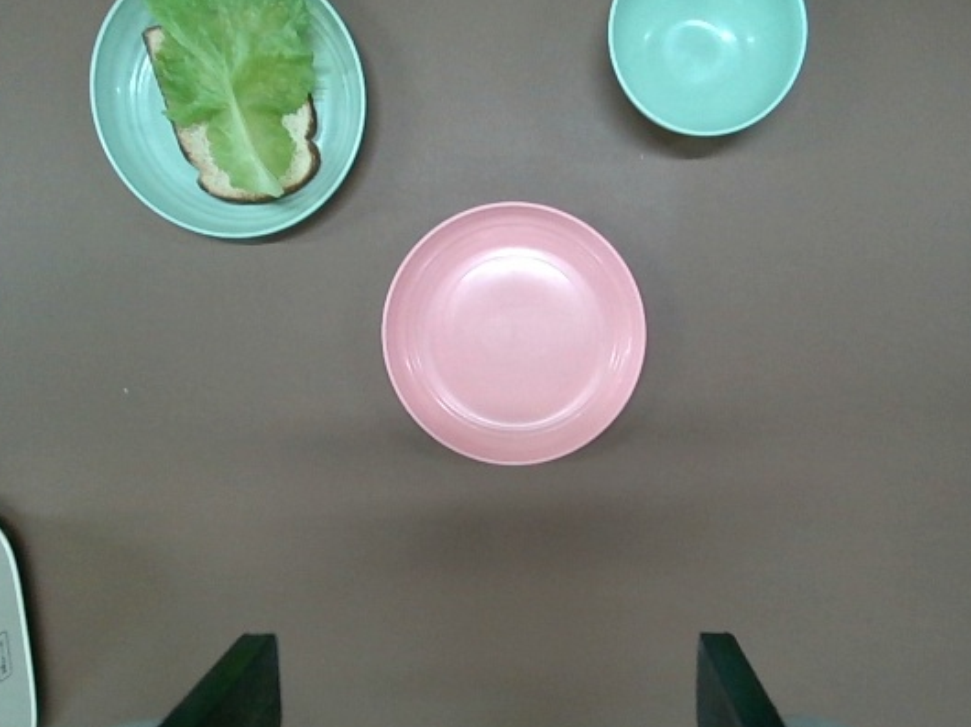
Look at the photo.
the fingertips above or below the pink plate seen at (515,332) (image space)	below
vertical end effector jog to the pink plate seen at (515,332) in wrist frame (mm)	66 up
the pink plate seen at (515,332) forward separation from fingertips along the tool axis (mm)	398
